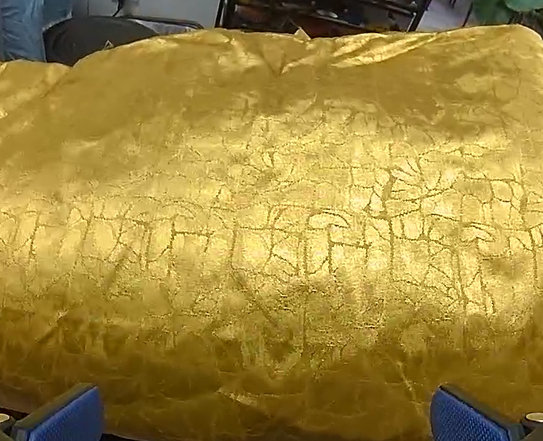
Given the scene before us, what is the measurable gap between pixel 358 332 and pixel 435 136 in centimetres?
9.6

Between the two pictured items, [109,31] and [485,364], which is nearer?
[485,364]

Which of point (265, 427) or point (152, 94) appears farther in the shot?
point (152, 94)

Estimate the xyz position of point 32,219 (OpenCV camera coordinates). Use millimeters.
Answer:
(-104, -2, 203)

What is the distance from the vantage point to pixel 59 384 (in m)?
0.182

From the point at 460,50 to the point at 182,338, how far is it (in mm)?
215

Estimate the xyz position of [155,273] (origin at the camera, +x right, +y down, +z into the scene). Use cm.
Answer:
(-4.3, 2.0, 18.5)

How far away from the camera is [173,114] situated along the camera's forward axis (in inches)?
9.22

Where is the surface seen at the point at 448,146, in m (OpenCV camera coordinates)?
(0.077, -0.033, 0.209)

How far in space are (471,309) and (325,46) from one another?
169 mm

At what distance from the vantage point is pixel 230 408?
17.5 cm

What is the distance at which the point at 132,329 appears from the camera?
0.589 ft

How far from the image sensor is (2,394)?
0.623 feet

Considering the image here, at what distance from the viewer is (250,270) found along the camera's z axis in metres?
0.182

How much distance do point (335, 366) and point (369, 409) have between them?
2.2cm

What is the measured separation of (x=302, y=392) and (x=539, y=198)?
0.424ft

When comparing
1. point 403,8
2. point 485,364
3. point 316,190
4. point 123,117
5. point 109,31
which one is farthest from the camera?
point 109,31

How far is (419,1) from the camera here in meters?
0.808

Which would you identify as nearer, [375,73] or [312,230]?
[312,230]

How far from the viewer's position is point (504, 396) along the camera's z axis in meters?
0.171

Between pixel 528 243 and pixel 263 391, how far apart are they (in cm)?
11.8

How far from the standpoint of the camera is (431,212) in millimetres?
189

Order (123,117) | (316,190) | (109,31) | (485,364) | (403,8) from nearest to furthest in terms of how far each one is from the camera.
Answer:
(485,364), (316,190), (123,117), (403,8), (109,31)
